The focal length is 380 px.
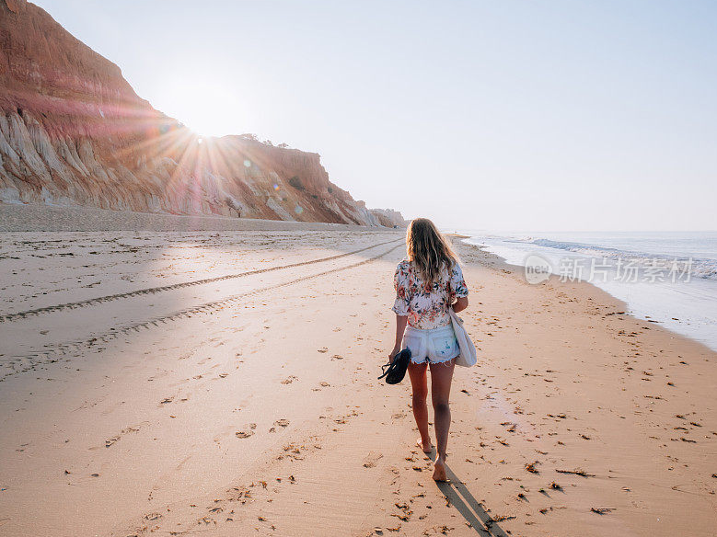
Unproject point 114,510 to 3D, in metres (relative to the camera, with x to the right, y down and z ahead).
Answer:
(-1.58, 1.57, 2.50)

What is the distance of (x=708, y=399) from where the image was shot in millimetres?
4494

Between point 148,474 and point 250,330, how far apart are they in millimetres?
3624

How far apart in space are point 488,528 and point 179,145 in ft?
184

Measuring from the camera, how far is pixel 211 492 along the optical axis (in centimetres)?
271

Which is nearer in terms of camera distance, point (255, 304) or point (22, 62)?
point (255, 304)

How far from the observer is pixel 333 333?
21.8 feet

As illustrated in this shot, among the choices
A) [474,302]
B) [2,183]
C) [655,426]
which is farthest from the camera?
[2,183]

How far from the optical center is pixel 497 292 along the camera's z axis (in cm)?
1144

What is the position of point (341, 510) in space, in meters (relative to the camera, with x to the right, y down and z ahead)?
(-0.12, 1.66, 2.63)

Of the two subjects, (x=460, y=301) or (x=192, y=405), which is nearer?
(x=460, y=301)

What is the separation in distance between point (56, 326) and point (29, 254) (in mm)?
7727

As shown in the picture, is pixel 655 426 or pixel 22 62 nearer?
pixel 655 426

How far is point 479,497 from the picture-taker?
280cm

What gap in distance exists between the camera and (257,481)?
2.83 m

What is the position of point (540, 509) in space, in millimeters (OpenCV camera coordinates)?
(1275, 1690, 2679)

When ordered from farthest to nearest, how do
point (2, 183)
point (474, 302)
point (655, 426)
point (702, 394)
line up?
1. point (2, 183)
2. point (474, 302)
3. point (702, 394)
4. point (655, 426)

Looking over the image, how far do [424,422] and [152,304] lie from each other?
6.26 metres

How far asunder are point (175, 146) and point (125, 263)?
43056mm

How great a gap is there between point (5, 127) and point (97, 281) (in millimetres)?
32041

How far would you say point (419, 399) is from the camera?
10.6 ft

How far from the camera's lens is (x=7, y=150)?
2941 centimetres

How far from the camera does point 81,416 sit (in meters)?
3.58
